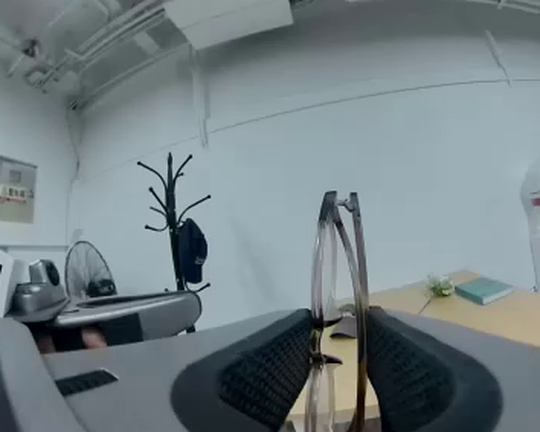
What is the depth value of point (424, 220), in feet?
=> Judging by eye, point (424, 220) is 4.7ft from the camera.
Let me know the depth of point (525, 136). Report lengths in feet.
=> The distance from the camera to point (525, 136) is 3.7ft.
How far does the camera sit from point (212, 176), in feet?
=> From where the picture was taken, point (212, 176) is about 6.5ft away.
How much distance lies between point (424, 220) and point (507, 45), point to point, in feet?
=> In the real scene, point (424, 220) and point (507, 45) are separated by 7.1ft, point to point.
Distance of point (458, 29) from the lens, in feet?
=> From the lens, point (458, 29) is about 4.4ft away.
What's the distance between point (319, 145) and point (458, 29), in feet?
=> Taking depth into account, point (319, 145) and point (458, 29) are 6.4ft apart.
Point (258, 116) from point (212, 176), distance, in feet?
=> Between point (258, 116) and point (212, 176), the distance is 2.1ft.
